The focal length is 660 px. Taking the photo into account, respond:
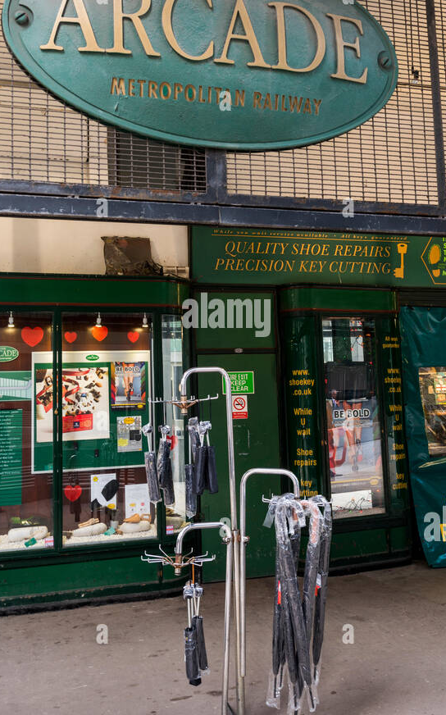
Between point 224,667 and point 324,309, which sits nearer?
point 224,667

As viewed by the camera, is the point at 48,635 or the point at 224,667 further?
the point at 48,635

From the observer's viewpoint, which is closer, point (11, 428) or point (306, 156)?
point (306, 156)

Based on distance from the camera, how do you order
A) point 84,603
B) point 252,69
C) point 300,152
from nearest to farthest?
point 252,69 → point 300,152 → point 84,603

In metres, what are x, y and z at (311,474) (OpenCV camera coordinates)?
(0.93, 1.23, 6.93)

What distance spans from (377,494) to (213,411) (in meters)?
2.10

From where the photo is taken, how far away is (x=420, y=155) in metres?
4.81

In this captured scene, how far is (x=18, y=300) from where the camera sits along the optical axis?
6.17 m

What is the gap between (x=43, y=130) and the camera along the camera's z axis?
5.93 metres

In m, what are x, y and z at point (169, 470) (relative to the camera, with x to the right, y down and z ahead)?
(-0.36, 0.75, 4.36)

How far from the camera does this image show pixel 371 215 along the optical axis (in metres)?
3.63

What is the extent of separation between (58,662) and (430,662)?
266 centimetres

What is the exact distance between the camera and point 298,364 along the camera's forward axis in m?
7.16

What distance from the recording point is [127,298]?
6.45 meters

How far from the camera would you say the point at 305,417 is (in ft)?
23.1

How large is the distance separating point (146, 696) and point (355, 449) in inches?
151

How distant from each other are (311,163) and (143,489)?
3529 mm

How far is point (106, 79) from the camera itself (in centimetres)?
323

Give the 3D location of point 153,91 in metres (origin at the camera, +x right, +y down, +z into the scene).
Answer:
(-0.35, -1.35, 3.31)

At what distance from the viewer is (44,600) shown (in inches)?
237

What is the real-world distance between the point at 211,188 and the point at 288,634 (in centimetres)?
231

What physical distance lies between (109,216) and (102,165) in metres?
1.02

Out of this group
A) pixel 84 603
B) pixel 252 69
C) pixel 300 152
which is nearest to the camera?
pixel 252 69
